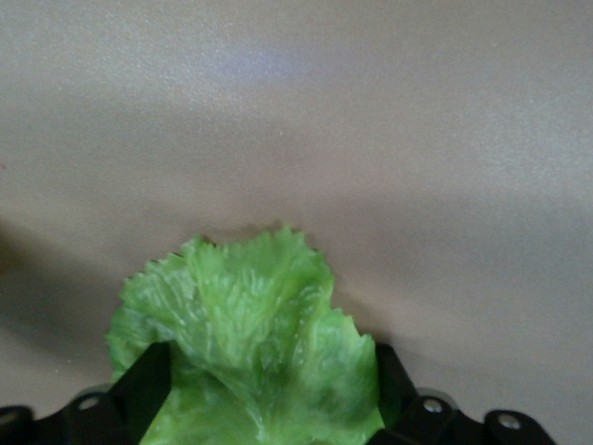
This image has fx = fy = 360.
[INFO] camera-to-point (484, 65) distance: 119 millimeters
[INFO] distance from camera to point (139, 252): 142 millimeters
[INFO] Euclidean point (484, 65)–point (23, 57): 163 millimeters
